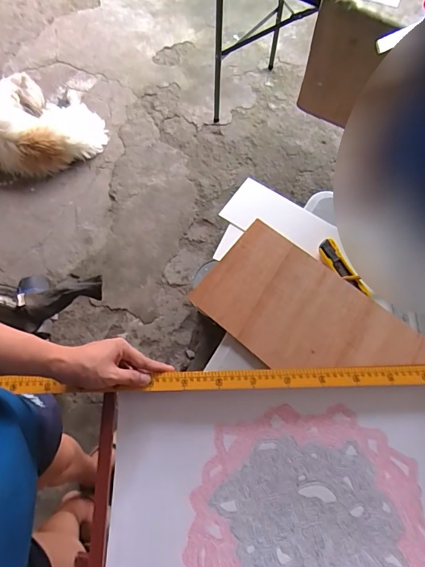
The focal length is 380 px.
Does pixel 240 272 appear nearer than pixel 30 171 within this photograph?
Yes

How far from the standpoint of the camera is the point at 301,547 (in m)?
0.538

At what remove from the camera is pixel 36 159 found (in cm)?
151.8

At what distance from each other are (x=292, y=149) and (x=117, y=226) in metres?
0.848

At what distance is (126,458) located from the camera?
0.579 meters

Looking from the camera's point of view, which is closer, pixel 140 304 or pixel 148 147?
pixel 140 304

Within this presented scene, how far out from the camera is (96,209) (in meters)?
1.544

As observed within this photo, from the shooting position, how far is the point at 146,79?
1.805 meters

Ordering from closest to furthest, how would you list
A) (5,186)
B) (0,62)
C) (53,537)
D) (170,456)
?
(170,456) → (53,537) → (5,186) → (0,62)

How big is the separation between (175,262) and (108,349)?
3.011 ft

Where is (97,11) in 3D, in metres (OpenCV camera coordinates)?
(-0.628, -1.493, 1.929)

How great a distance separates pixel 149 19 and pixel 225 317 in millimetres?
2077

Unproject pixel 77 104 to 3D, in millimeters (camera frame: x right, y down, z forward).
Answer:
(-629, -848, 1700)

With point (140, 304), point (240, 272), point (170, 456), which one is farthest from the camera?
point (140, 304)

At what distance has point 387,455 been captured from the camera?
56.9 cm

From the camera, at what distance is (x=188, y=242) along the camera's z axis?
58.65 inches

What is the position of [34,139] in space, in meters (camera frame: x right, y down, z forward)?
(-0.708, -0.584, 1.467)

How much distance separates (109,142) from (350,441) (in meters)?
1.519

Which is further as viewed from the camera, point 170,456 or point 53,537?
point 53,537

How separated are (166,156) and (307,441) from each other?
133.9cm

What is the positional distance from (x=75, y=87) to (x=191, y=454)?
1.812 m

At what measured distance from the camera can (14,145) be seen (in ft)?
4.831

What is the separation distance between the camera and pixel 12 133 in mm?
1449
